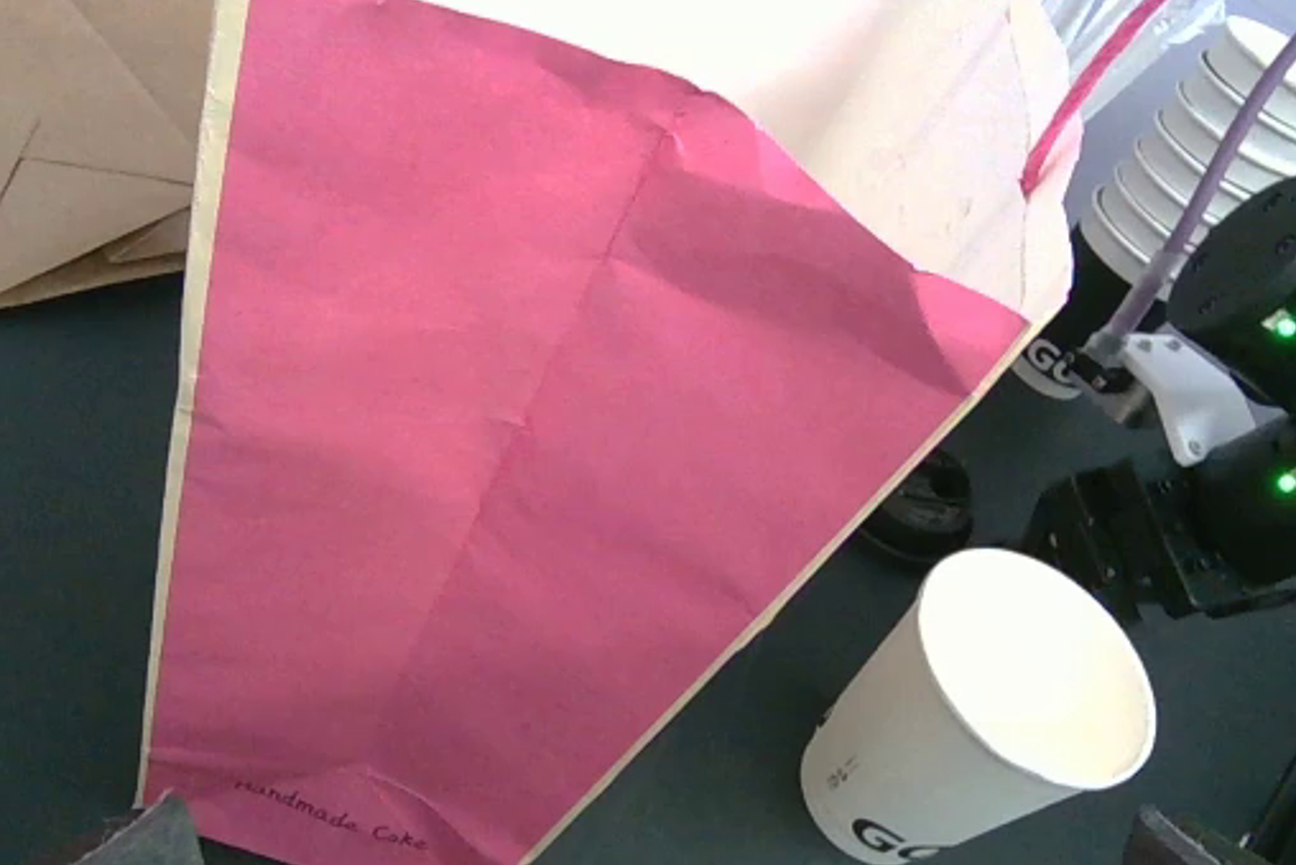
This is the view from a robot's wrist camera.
Input: how wide would u say the cup at pixel column 1001, row 702 is
[A] 16.5 centimetres
[B] 7.7 centimetres
Output: [B]
Input: Depth estimate for the cup at pixel column 1001, row 702, please.
[A] 30.5 centimetres
[B] 16.6 centimetres
[C] 55.9 centimetres
Output: [A]
Input: Length of the cup at pixel column 1001, row 702 (longest side)?
[A] 26.3 centimetres
[B] 12.2 centimetres
Output: [B]
